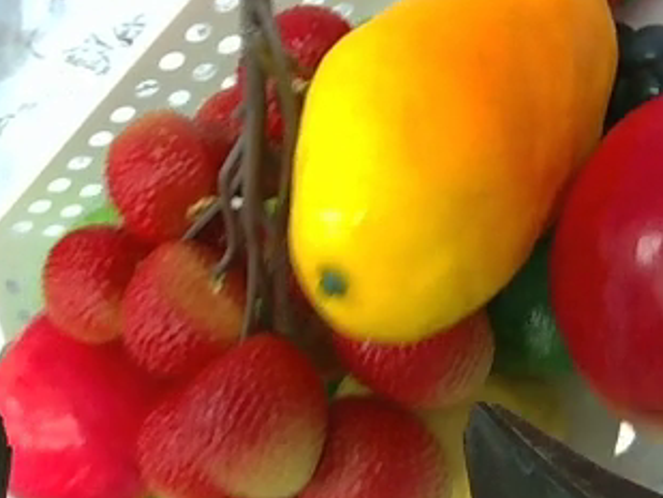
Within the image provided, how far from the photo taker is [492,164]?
164 mm

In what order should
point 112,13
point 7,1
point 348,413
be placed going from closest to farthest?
point 348,413 < point 112,13 < point 7,1

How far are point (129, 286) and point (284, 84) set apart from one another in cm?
7.2

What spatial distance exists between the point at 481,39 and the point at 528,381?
0.333 ft

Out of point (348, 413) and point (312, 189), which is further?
point (348, 413)

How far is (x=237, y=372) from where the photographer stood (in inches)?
7.79

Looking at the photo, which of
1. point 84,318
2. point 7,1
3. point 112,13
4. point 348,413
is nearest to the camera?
point 348,413

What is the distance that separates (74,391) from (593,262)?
6.38 inches

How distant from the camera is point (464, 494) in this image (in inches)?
9.03

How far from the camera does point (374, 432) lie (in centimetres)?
20.7

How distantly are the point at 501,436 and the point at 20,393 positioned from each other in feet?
0.58

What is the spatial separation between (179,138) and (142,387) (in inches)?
3.15

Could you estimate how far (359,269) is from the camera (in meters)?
0.16

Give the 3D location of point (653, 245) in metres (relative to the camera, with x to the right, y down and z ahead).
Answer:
(0.057, 0.000, 0.154)

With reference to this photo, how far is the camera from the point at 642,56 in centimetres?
24.0

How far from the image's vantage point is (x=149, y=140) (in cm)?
23.0

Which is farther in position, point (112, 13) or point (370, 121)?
point (112, 13)

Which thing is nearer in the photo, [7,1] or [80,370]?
[80,370]

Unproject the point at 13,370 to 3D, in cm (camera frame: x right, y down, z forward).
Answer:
(-9.8, 3.7, 25.1)

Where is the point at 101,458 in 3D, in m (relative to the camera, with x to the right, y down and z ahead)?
(-0.071, 0.065, 0.254)

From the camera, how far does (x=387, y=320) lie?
6.72 inches

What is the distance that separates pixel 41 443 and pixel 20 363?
26mm

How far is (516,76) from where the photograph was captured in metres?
0.17
